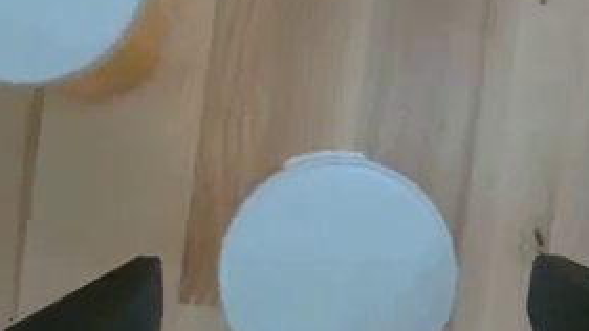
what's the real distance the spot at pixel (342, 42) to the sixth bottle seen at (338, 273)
Approx. 87 mm
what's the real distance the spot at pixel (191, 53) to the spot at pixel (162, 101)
Approx. 16 mm
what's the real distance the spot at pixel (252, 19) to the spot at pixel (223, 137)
Approx. 34 mm
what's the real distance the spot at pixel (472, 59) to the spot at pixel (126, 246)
Approx. 112 mm
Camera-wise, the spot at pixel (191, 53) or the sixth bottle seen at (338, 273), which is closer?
The sixth bottle seen at (338, 273)
